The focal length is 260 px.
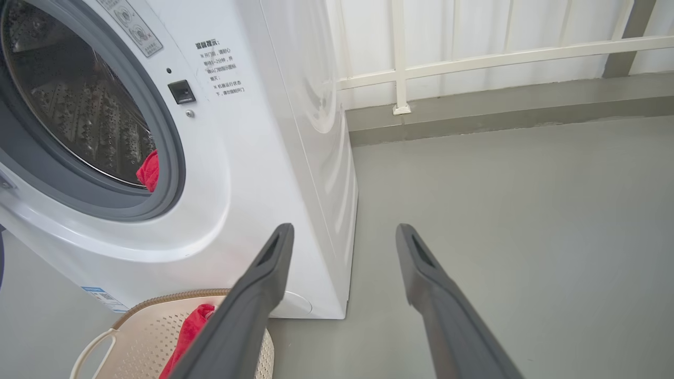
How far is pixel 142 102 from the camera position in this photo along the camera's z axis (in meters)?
0.270

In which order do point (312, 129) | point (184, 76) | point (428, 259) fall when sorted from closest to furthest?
point (428, 259) → point (184, 76) → point (312, 129)

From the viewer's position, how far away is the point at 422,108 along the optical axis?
1.061 meters

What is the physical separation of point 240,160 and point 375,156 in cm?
73.1

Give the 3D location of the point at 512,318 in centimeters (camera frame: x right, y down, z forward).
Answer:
(30.1, 22.2, 43.1)

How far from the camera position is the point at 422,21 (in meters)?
0.923

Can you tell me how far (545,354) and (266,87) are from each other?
1.765 feet

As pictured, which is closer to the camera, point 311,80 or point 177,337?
point 311,80

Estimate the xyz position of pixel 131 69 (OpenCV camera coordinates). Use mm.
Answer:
(-202, -119, 251)

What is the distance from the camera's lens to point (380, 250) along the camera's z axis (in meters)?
0.612

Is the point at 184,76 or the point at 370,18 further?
the point at 370,18

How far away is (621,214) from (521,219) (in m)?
0.202

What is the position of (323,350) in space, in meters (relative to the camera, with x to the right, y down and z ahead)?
(-0.021, 0.289, 0.457)

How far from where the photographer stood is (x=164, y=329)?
0.484m

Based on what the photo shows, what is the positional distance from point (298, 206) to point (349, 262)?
0.989ft

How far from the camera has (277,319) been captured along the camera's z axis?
519 mm

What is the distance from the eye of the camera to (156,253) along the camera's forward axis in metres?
0.430

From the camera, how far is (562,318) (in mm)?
413

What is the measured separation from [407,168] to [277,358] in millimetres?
645

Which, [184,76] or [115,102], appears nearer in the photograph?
[184,76]

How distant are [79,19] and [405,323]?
1.946 ft

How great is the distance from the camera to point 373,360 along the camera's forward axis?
16.78 inches

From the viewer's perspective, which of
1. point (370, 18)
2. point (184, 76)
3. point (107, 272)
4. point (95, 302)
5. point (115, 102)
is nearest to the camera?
point (184, 76)
